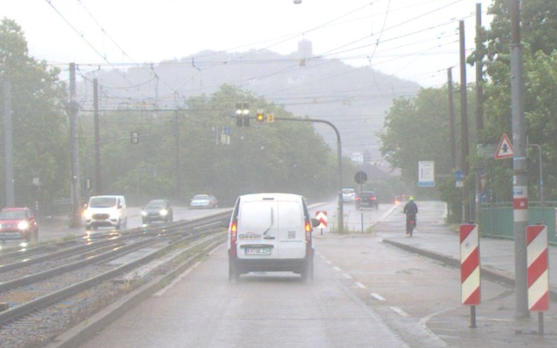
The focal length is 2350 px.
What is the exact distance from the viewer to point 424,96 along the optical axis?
2783 cm

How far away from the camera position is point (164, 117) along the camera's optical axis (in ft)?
103

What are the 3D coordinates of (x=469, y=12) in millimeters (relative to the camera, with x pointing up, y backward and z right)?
(1880, -27526, 2232)

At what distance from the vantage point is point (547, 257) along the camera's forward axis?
90.2 ft

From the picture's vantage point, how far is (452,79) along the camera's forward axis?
27.2 metres

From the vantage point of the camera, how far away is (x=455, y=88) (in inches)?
1087

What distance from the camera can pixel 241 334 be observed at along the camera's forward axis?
26384mm

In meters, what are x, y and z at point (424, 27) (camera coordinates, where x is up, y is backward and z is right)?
(1.71, -27.75, 1.72)

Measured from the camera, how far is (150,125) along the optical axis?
31.5m

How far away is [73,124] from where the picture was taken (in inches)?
1236

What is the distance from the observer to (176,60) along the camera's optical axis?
31.5 metres

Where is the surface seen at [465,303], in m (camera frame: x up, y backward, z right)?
(-1.59, -29.26, 2.33)
